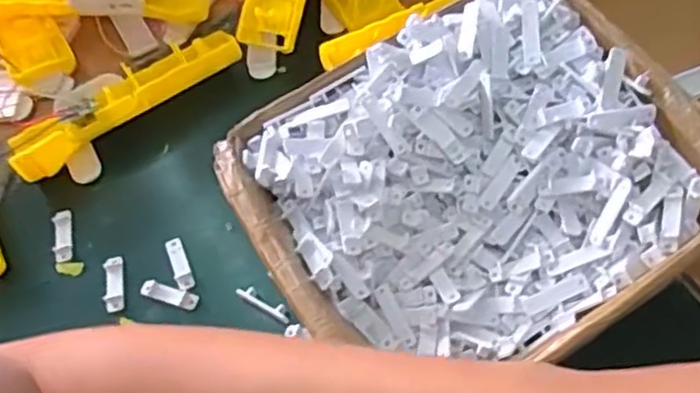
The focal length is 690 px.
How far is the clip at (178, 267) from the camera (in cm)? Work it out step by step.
Endpoints: (172, 239), (187, 290)
Real size ≈ 3.5 cm
Size in pixels = √((187 - 172)² + (290 - 239)²) = 53 px
Distance = focal length × real size / size in pixels = 690 × 3.5 / 53 = 45.6 cm
